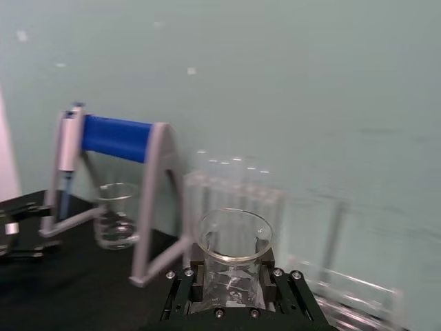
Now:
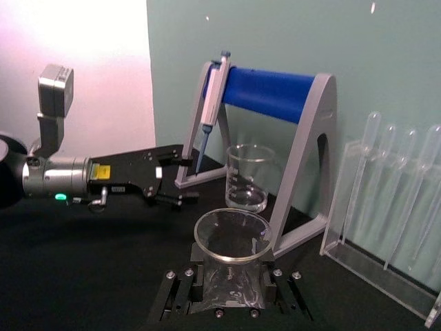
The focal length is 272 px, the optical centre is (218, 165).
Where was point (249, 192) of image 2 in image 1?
[121, 227]
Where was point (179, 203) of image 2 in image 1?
[37, 254]
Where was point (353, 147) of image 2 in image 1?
[191, 178]
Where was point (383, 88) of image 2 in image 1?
[208, 129]
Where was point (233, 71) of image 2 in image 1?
[89, 119]
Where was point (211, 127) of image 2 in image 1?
[72, 172]
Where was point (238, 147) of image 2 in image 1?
[105, 187]
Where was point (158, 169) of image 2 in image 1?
[11, 225]
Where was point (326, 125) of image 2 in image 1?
[169, 162]
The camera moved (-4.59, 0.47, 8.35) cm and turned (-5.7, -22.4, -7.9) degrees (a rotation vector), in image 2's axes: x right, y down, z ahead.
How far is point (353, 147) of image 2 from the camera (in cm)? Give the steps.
Same point in image 1: (191, 178)
Lens distortion: small
Corrected for the turn = (191, 178) rotated by (5.7, 22.4, 7.9) degrees = (300, 154)
Parallax in x = 300 - 353 = -53 px
Pixels from centre = 300 - 218 = 82 px
Depth = (focal length * move right - pixels from centre * move ahead) / parallax = (272 * (-4.59) - 82 * 8.35) / (-53) = (-1248.48 - 684.7) / (-53) = -1933.18 / (-53) = 36.5 cm
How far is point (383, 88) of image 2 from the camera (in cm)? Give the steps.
Same point in image 1: (208, 129)
Lens distortion: small
Corrected for the turn = (208, 129) rotated by (5.7, 22.4, 7.9) degrees = (327, 104)
Parallax in x = 327 - 383 = -56 px
Pixels from centre = 327 - 218 = 109 px
Depth = (focal length * move right - pixels from centre * move ahead) / parallax = (272 * (-4.59) - 109 * 8.35) / (-56) = (-1248.48 - 910.15) / (-56) = -2158.63 / (-56) = 38.5 cm
